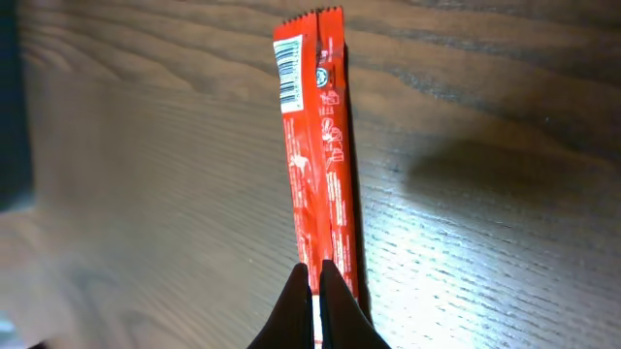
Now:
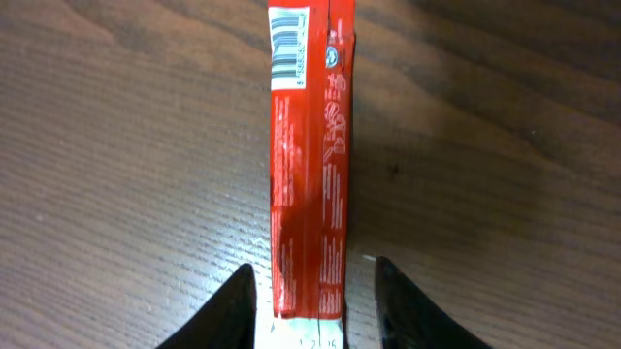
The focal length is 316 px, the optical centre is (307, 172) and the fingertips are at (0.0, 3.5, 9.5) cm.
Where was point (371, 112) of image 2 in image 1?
[368, 119]
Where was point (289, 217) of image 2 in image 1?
[305, 216]
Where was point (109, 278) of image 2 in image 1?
[217, 254]
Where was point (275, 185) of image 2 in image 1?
[292, 191]
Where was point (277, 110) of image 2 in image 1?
[286, 130]
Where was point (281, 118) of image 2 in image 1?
[290, 137]
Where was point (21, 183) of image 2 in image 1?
[165, 192]
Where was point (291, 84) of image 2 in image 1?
[293, 108]
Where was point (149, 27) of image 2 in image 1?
[209, 73]
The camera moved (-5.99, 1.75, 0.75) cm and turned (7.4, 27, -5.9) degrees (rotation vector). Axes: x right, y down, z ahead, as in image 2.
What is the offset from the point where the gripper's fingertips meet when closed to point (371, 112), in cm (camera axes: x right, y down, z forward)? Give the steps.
In image 1: (368, 119)
Lens distortion: small
Without the rotation = (368, 119) rotated by (-7.4, -27, 5.9) degrees = (219, 159)
Parallax in x = 219 - 371 = -152 px
Pixels from centre = 219 - 307 = -88 px
Depth = (focal length · move right - pixels from centre · move ahead) / parallax = (316 · (-5.99) - (-88) · 0.75) / (-152) = (-1892.84 - (-66)) / (-152) = -1826.84 / (-152) = 12.0 cm
Right of the camera = (x - centre x) · depth / focal length = (371 - 307) · 12.0 / 316 = 2.4 cm
Down from the camera = (y - centre y) · depth / focal length = (112 - 172) · 12.0 / 316 = -2.3 cm
From the fingertips = (right, down, depth) - fingertips = (2.4, -2.3, 12.0) - (0.0, 3.5, 9.5) = (2.4, -5.8, 2.5) cm
Between the fingers? no
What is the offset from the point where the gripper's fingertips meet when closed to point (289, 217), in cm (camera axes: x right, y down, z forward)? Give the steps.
In image 1: (305, 216)
Lens distortion: small
Without the rotation = (305, 216) rotated by (-7.4, -27, 5.9) degrees = (133, 259)
Parallax in x = 133 - 289 = -156 px
Pixels from centre = 133 - 307 = -174 px
Depth = (focal length · move right - pixels from centre · move ahead) / parallax = (316 · (-5.99) - (-174) · 0.75) / (-156) = (-1892.84 - (-130.5)) / (-156) = -1762.34 / (-156) = 11.3 cm
Right of the camera = (x - centre x) · depth / focal length = (289 - 307) · 11.3 / 316 = -0.6 cm
Down from the camera = (y - centre y) · depth / focal length = (217 - 172) · 11.3 / 316 = 1.6 cm
From the fingertips = (right, down, depth) - fingertips = (-0.6, 1.6, 11.3) - (0.0, 3.5, 9.5) = (-0.6, -1.9, 1.8) cm
Between the fingers? no
